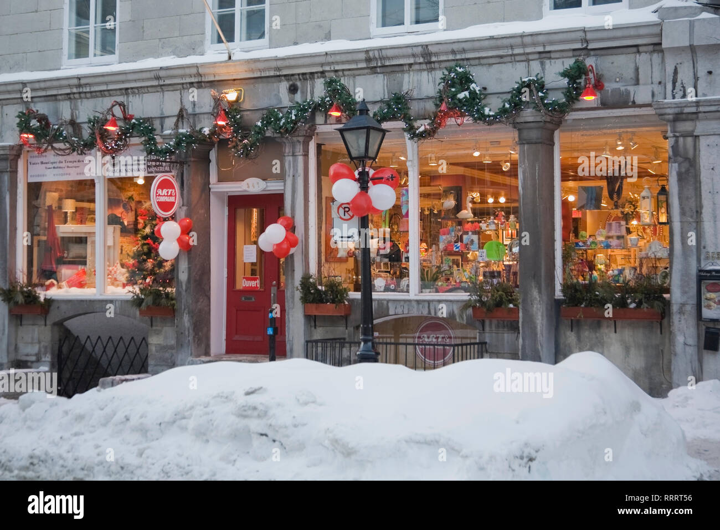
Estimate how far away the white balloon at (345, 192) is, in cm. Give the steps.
Opposite edges: (331, 190), (359, 190)
Physical size ≈ 33.4 cm
Size in pixels = 359 − 331 = 28 px
Focal length ≈ 840 px
Distance = focal length × physical size / size in pixels = 840 × 33.4 / 28 = 1002.0 cm
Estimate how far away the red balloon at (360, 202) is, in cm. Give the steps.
Opposite edges: (360, 191), (360, 217)
Physical size ≈ 30.7 cm
Size in pixels = 217 − 191 = 26 px
Distance = focal length × physical size / size in pixels = 840 × 30.7 / 26 = 991.8 cm
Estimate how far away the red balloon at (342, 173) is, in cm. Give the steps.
Opposite edges: (328, 174), (354, 174)
Physical size ≈ 34.1 cm
Size in pixels = 354 − 328 = 26 px
Distance = focal length × physical size / size in pixels = 840 × 34.1 / 26 = 1101.7 cm
